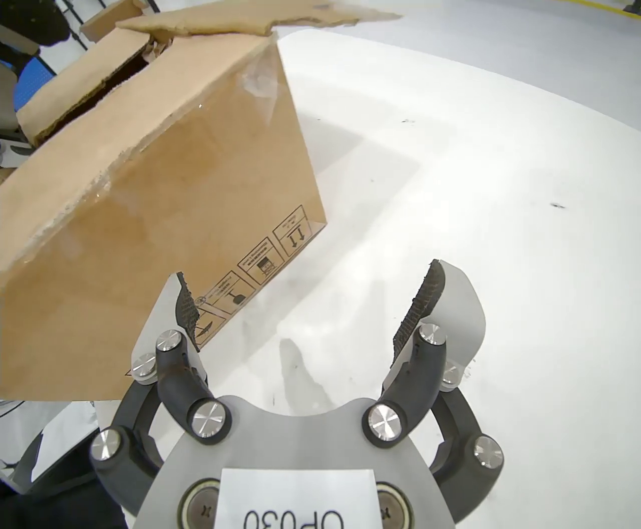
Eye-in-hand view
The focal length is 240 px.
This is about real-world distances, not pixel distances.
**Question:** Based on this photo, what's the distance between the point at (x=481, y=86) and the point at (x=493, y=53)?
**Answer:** Approx. 14.2 inches

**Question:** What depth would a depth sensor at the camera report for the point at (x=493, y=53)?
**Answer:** Approx. 46.0 inches

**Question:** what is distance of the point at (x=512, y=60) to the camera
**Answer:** Approx. 43.7 inches

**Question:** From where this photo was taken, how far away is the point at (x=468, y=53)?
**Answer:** Approx. 48.1 inches

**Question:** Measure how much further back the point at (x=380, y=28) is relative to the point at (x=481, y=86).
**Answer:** Approx. 20.5 inches

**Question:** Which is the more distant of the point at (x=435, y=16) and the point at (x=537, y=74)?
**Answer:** The point at (x=435, y=16)

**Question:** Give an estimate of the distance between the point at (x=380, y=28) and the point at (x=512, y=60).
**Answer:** Approx. 37.6 inches

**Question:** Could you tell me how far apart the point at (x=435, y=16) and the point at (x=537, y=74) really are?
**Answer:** Approx. 36.3 inches

